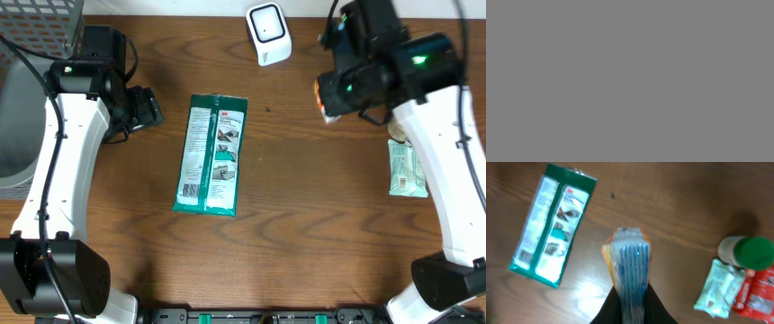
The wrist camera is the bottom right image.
estimated 3D distance, the table @ (688, 203) to the sachet @ (628, 263): 34.3 cm
3D distance between point (697, 184) and point (529, 185): 43.1 cm
the table @ (688, 203) depth (from camera): 36.1 cm
direct distance point (670, 208)–point (650, 292): 32.4 cm
depth of point (574, 211): 36.6 cm
range to point (612, 212): 37.2 cm
the sachet @ (628, 263) range from camera: 7.1 cm
depth of point (650, 292): 7.3 cm
